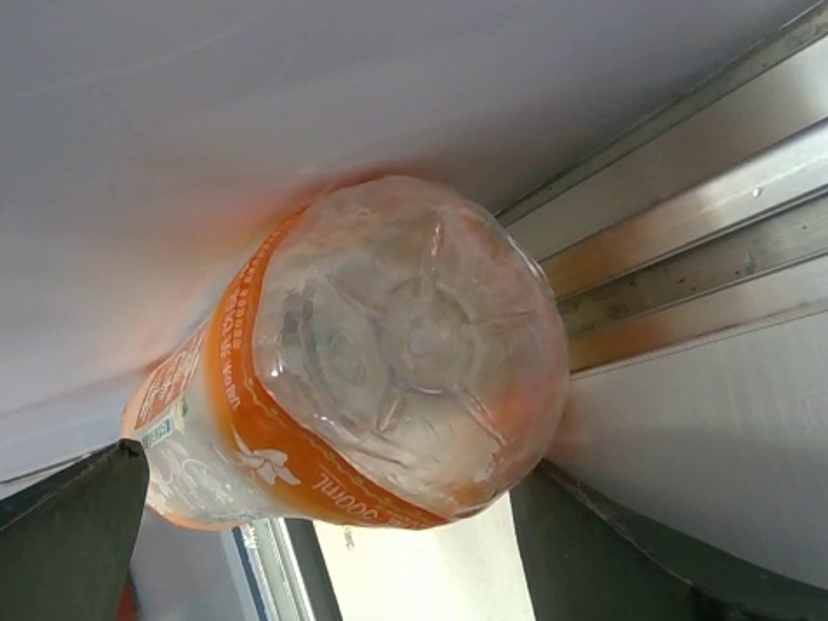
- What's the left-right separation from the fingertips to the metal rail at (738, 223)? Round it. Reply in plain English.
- Taken left-right from the claw, the metal rail at (738, 223) is located 7 cm right.
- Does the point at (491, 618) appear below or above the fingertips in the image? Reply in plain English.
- In the image, the point at (491, 618) is below the fingertips.
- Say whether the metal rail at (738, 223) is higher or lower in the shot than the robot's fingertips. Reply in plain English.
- The metal rail at (738, 223) is higher in the shot.
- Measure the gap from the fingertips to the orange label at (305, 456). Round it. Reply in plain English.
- The orange label at (305, 456) sits 4 cm from the gripper's fingertips.
